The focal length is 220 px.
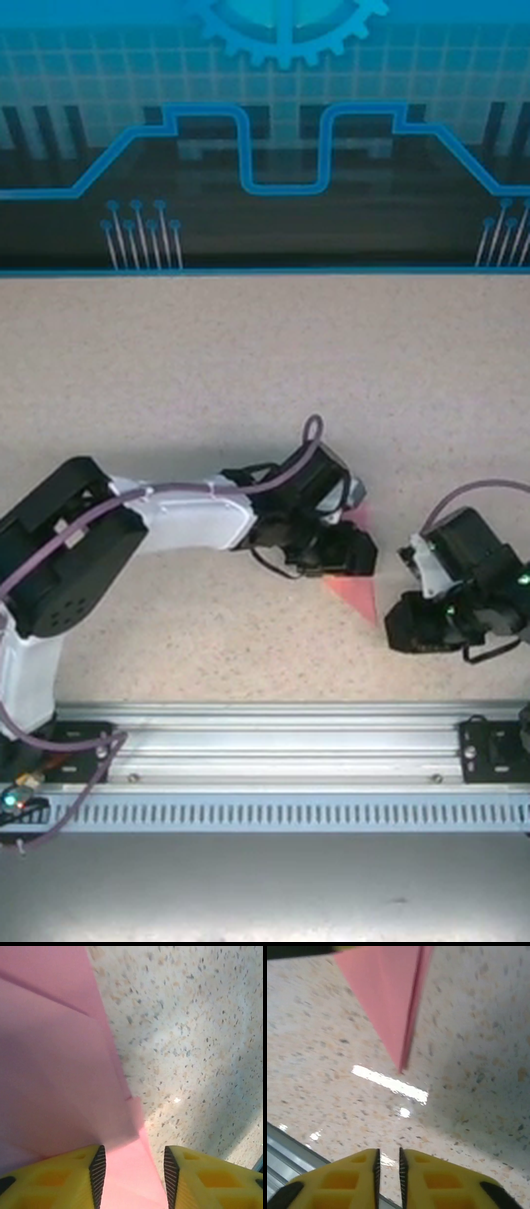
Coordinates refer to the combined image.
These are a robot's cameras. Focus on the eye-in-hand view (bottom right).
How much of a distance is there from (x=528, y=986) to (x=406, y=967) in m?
0.053

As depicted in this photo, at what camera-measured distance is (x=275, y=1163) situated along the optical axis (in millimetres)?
202

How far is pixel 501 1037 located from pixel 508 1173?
6.6 centimetres

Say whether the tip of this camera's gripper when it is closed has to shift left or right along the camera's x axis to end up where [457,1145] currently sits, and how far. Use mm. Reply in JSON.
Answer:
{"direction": "right", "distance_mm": 35}

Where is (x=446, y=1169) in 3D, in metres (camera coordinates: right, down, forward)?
(0.016, 0.031, 0.072)

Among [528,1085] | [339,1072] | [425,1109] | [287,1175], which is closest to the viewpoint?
[528,1085]

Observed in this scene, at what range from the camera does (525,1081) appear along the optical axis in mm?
94

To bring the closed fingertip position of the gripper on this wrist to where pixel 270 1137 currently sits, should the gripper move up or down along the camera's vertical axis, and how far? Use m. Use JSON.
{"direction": "down", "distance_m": 0.022}

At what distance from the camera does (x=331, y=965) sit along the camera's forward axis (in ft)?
0.395

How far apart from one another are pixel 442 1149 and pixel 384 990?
0.298 ft

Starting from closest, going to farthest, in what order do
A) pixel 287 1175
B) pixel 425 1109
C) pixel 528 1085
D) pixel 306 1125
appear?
pixel 528 1085
pixel 425 1109
pixel 306 1125
pixel 287 1175

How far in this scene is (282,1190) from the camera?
0.058 metres

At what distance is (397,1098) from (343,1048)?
45mm

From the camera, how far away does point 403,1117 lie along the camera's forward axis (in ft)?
0.410

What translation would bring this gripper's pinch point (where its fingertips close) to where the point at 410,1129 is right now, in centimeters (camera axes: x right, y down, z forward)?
(1.1, -0.5, 3.2)

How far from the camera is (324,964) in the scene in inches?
4.83

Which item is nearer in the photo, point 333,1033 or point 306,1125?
point 333,1033

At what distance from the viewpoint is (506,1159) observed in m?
0.105

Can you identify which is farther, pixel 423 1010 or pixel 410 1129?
pixel 410 1129

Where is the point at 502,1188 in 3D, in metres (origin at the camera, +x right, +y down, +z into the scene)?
(0.030, 0.032, 0.062)

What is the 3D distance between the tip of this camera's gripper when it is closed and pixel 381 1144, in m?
0.046

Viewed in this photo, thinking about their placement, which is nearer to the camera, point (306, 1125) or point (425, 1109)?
point (425, 1109)

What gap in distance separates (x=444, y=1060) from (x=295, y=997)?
106 millimetres

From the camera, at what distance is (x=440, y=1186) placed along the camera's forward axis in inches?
2.88

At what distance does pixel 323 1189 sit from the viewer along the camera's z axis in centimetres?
6.0

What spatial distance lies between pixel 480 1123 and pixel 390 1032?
65mm

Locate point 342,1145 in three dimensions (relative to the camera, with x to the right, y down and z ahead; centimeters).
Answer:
(-4.1, 4.9, 15.4)
